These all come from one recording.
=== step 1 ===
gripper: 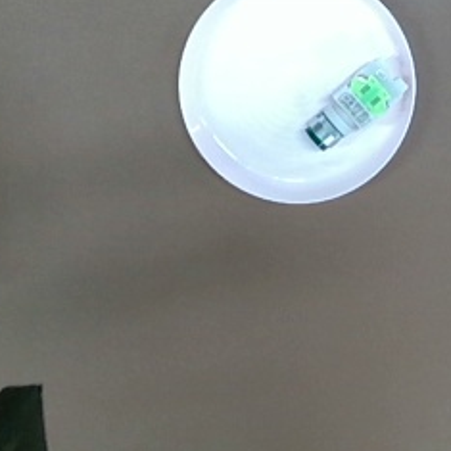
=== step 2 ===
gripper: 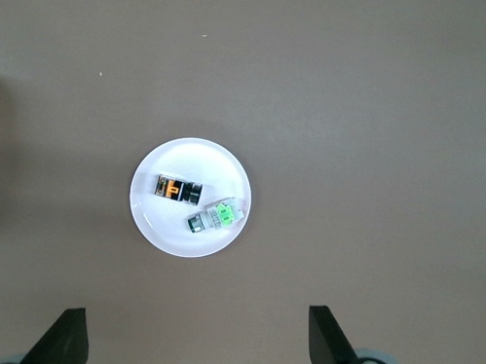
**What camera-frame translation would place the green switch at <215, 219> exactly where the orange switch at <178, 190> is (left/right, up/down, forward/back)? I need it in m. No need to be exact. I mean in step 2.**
left by 0.06, up by 0.04 and back by 0.00

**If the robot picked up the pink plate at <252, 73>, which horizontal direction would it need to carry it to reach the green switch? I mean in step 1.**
right

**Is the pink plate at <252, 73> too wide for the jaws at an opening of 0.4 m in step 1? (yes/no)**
No.

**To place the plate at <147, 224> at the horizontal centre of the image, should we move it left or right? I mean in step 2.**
right

